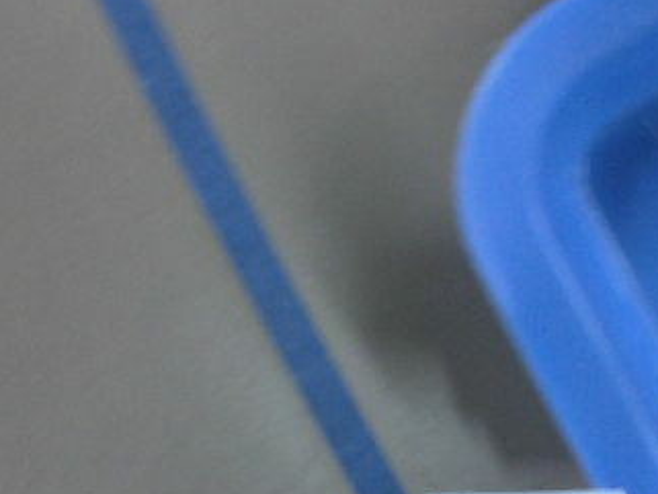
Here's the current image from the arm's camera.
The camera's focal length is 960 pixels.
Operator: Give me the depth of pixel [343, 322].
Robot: I'd estimate 20.7cm.
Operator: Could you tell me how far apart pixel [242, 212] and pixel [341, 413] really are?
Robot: My estimate is 4.8cm.
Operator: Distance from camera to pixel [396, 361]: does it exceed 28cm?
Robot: no
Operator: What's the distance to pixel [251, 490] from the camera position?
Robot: That's 21.8cm.
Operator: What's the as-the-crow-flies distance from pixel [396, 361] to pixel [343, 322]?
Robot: About 1.4cm.
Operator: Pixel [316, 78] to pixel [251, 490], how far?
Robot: My estimate is 9.1cm.
